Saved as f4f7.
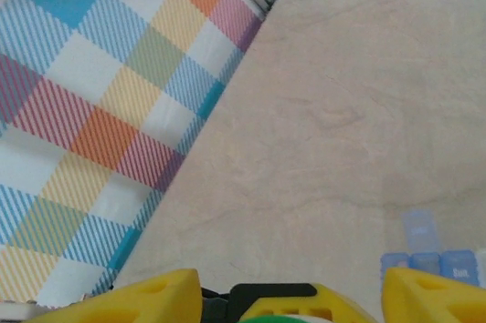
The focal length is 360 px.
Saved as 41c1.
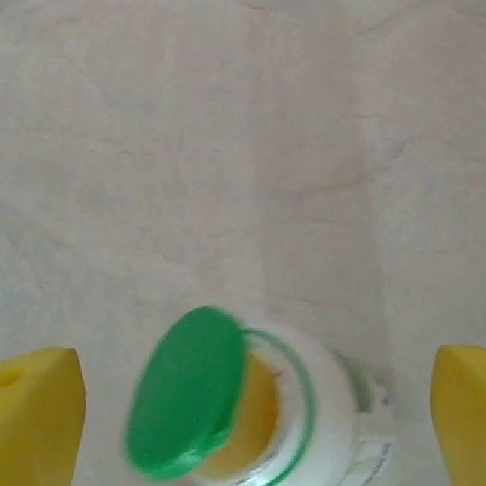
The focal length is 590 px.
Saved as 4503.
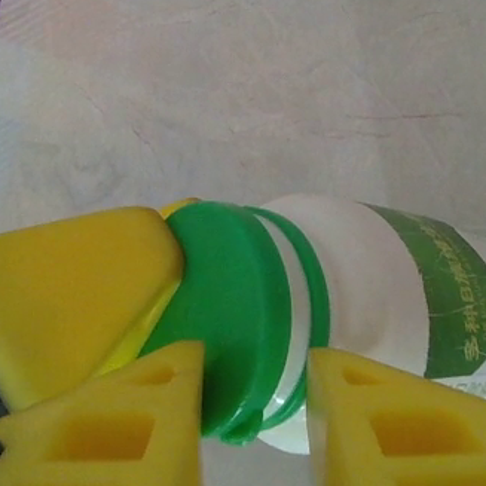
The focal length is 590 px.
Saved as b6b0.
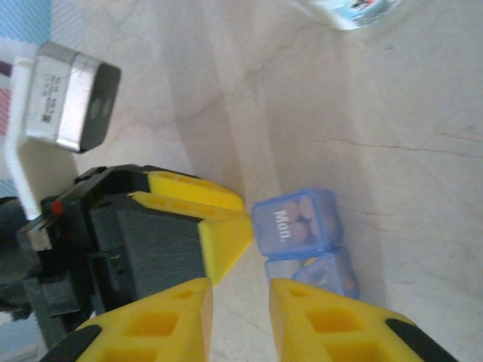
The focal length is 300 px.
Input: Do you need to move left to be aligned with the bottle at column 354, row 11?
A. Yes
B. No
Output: B.
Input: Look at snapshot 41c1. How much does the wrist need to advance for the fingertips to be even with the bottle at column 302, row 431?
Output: 2.9 cm
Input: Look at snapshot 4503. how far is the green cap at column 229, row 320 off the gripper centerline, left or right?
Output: 0.5 cm to the left
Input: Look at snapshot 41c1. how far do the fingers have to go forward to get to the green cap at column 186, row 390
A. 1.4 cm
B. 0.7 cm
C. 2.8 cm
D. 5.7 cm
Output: C.
